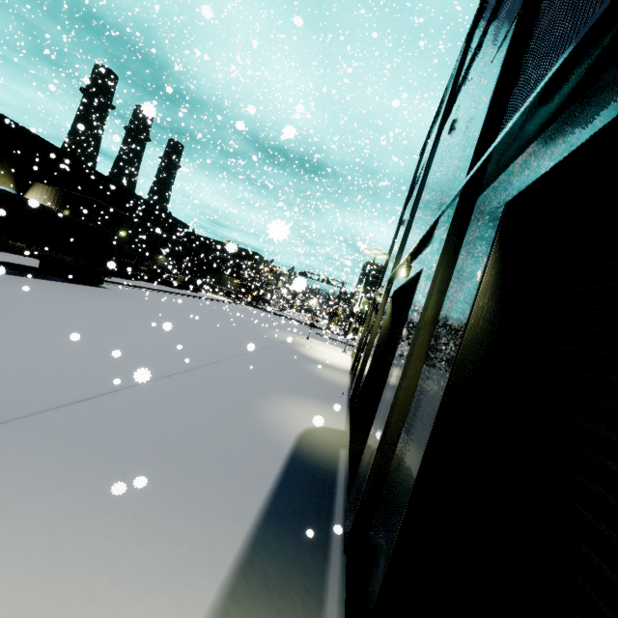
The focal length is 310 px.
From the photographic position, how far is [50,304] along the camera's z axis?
1277cm

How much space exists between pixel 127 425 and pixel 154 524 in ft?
7.53

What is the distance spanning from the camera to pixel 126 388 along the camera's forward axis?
6.68 m

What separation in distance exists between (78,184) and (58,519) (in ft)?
142

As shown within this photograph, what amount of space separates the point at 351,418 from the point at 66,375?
7836mm

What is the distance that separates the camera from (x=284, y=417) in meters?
7.97

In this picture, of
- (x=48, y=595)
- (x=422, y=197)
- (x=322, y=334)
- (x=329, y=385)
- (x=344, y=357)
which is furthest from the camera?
(x=322, y=334)

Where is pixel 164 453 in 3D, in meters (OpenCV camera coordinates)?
(-2.26, 2.26, 4.83)

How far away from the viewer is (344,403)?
11.3 metres

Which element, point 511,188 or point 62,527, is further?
point 62,527

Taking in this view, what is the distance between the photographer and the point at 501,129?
3.83 metres

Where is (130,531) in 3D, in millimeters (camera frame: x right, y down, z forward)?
(-1896, 2369, 3289)

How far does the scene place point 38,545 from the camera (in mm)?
2850

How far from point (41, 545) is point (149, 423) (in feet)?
8.99

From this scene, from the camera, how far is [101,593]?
2637 millimetres

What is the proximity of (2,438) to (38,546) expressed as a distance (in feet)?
6.50

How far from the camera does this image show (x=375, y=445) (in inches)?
164

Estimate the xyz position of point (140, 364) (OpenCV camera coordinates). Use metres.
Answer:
(-5.02, 1.66, 9.21)

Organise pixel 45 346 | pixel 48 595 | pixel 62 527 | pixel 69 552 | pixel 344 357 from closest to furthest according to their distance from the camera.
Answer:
pixel 48 595, pixel 69 552, pixel 62 527, pixel 45 346, pixel 344 357

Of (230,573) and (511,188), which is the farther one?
(230,573)

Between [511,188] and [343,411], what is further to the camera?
[343,411]

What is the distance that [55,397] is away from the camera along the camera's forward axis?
5.37 metres

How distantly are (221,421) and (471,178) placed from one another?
620 centimetres
